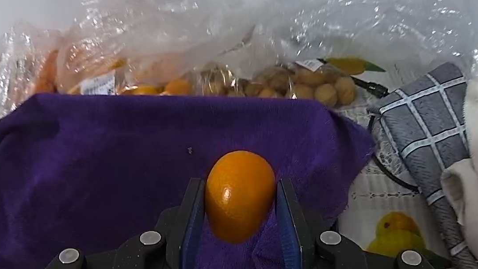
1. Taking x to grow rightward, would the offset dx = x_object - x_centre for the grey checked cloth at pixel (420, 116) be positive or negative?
Positive.
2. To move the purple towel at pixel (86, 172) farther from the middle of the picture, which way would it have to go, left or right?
Left.
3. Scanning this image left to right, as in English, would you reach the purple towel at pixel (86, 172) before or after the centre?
Before.
